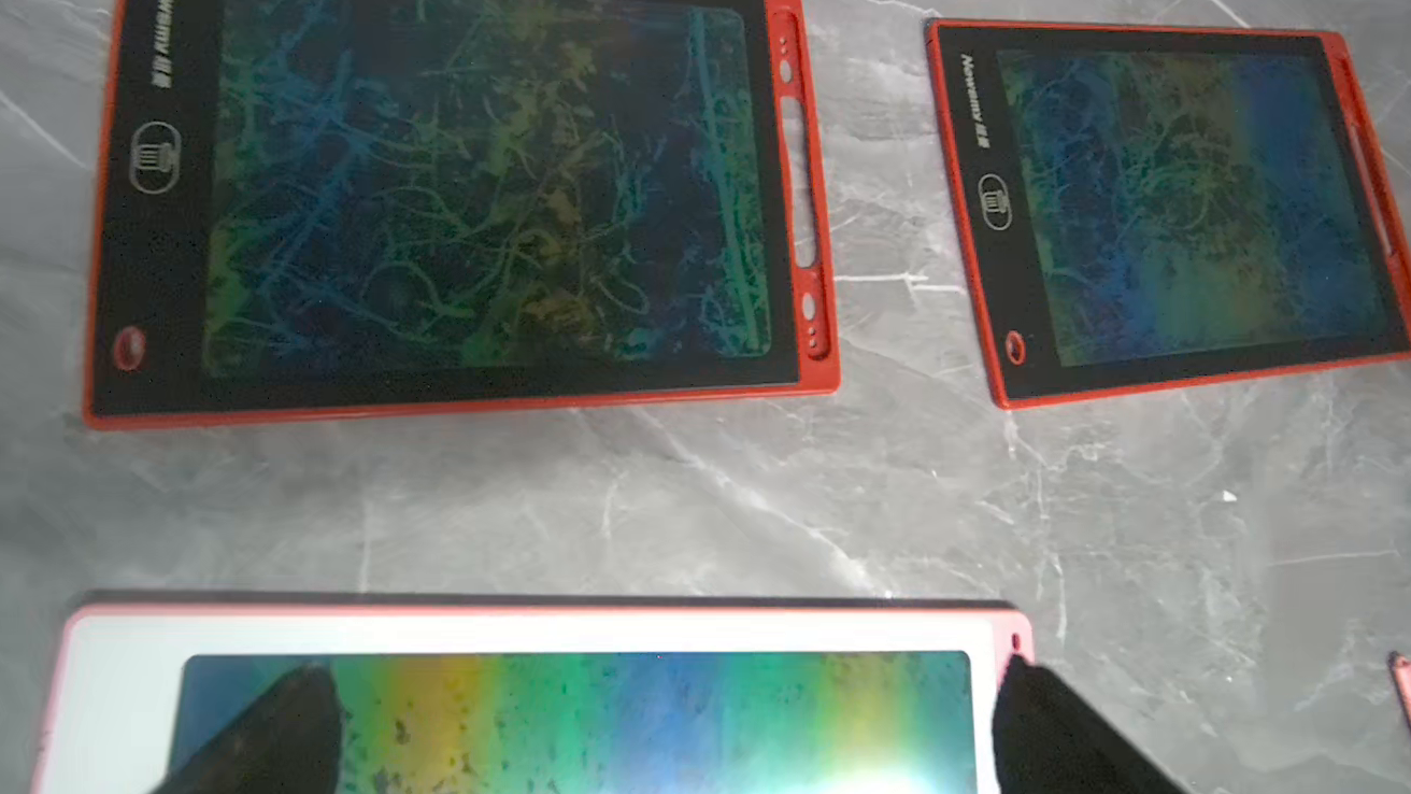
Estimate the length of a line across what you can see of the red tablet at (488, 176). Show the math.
Physical span ≈ 22.4 cm
Edges: (101, 176), (820, 176)
Span in pixels = 820 - 101 = 719 px
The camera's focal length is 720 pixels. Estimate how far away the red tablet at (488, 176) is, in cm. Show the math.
Depth = focal length * physical span / span in pixels = 720 * 22.4 / 719 = 22.4 cm
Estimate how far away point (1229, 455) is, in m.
0.280
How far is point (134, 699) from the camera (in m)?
0.184
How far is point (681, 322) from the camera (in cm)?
23.8
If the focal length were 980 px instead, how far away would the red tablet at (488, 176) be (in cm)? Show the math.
Depth = focal length * physical span / span in pixels = 980 * 22.4 / 719 = 30.5 cm
